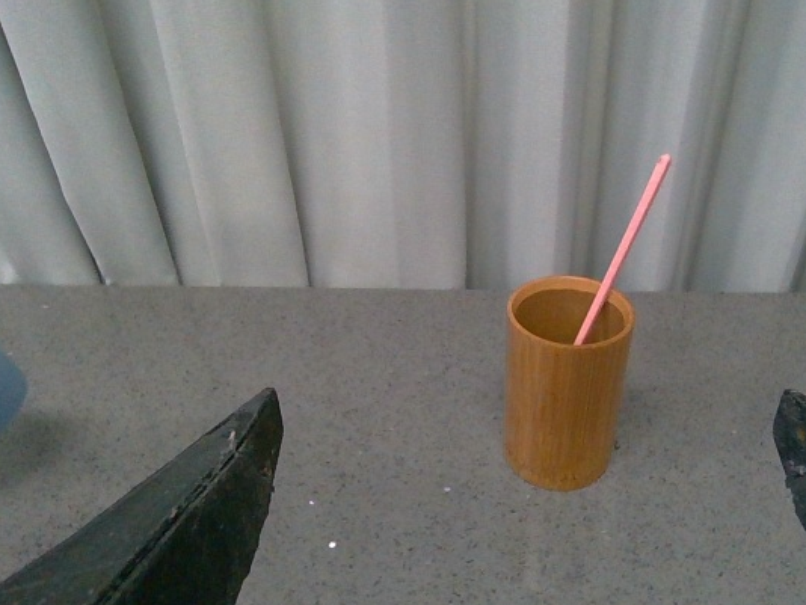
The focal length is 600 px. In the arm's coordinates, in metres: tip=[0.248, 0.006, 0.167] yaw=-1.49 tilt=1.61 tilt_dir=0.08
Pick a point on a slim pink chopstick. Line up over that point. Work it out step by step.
Slim pink chopstick: pixel (663, 165)
Spot straight below the gripper: below the picture
Error right in the picture ≈ 0.115 m
Error up in the picture ≈ 0.296 m
Picture right, in the arm's axes = (cos(yaw), sin(yaw)) = (cos(-1.49), sin(-1.49)) = (0.081, -0.997)
Picture up, in the arm's axes = (-sin(yaw), cos(yaw)) = (0.997, 0.081)
Move = error right × picture right + error up × picture up = 0.115 × (0.081, -0.997) + 0.296 × (0.997, 0.081) = (0.304, -0.091) m
Target = tip + move = (0.248, 0.006) + (0.304, -0.091) = (0.552, -0.085) m
Distance to move = √(0.304² + (-0.091)²) = 0.317 m
Already lined up (within 0.02 m)? 0.317 ≥ 0.02, so no
